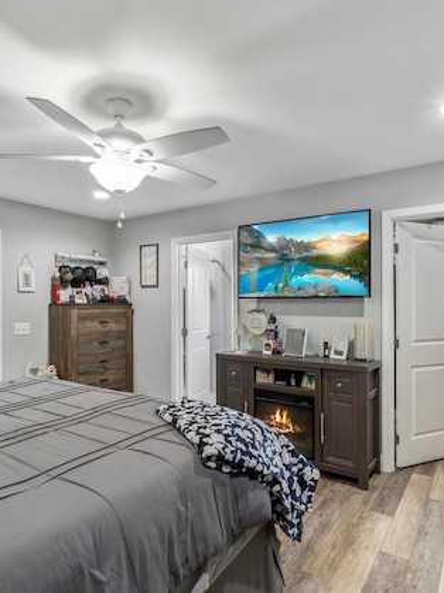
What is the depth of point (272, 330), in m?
3.732
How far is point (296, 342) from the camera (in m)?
3.590
